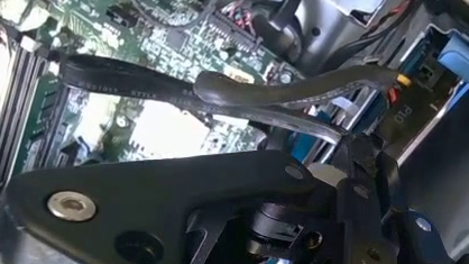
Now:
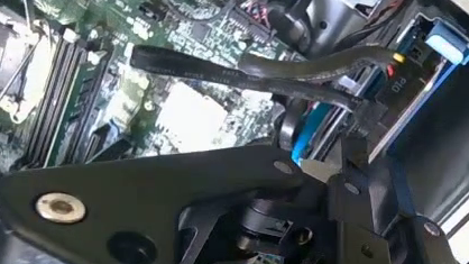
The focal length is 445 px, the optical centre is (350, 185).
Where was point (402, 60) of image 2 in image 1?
[407, 83]
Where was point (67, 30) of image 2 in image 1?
[25, 38]
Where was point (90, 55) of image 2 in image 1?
[52, 66]
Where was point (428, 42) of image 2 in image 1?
[441, 60]
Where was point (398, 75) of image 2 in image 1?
[403, 103]
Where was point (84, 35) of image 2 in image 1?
[46, 43]
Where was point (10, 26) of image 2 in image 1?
out of view
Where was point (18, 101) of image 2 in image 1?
out of view
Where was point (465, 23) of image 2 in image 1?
out of view
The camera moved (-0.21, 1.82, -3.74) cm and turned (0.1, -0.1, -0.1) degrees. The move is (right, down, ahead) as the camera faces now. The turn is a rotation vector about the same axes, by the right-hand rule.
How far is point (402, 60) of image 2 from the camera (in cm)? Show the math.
In image 1: (407, 83)
Lens distortion: small
Without the rotation = (407, 83) rotated by (-0.1, 0.1, 0.1) degrees = (408, 84)
Disparity in y = 84 - 60 = 24 px
Pixels from centre = 84 - 185 = -101 px
Depth = (focal length * move down - pixels from centre * move ahead) / disparity = (445 * 1.82 - (-101) * (-3.74)) / 24 = (809.9 - 377.74) / 24 = 432.16 / 24 = 18.0 cm
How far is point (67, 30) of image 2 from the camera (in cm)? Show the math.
In image 1: (25, 38)
Lens distortion: small
Without the rotation = (25, 38) rotated by (-0.1, 0.1, 0.1) degrees = (27, 38)
Disparity in x = 27 - 67 = -40 px
Pixels from centre = 27 - 350 = -323 px
Depth = (focal length * move right - pixels from centre * move ahead) / disparity = (445 * (-0.21) - (-323) * (-3.74)) / (-40) = (-93.45 - 1208.02) / (-40) = -1301.47 / (-40) = 32.5 cm
